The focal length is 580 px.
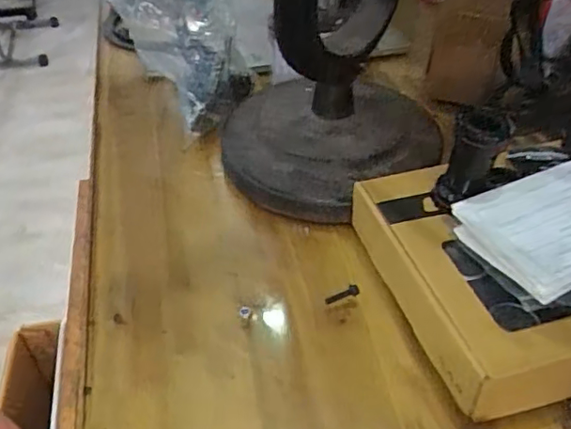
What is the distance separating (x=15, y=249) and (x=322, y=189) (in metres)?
1.463

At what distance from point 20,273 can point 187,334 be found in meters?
1.421

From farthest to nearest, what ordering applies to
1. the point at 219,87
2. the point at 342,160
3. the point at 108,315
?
1. the point at 219,87
2. the point at 342,160
3. the point at 108,315

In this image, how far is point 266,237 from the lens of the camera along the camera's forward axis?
0.601m

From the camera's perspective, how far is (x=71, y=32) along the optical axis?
8.480ft

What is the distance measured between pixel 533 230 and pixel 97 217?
0.421m

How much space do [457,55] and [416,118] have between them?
0.681 feet

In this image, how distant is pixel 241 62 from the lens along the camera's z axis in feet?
2.623

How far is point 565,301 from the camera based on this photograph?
1.427ft

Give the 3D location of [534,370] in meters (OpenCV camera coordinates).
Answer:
(0.175, 0.109, 0.406)

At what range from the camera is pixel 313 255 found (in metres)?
0.566

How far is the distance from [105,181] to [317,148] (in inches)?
9.46

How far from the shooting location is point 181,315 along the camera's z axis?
0.490m

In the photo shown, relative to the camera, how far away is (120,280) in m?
0.544

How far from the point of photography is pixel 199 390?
447 mm

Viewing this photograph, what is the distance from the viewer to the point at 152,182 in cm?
65.5

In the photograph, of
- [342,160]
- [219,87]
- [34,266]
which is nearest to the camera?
[342,160]

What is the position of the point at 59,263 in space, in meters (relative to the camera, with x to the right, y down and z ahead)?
(-0.673, 0.147, 1.727)

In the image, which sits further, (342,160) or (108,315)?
(342,160)

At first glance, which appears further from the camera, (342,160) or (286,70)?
(286,70)

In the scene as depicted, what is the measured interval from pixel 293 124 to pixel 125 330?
0.284 m

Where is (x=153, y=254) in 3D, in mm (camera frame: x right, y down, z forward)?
(-128, 39, 563)

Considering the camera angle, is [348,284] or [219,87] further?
[219,87]
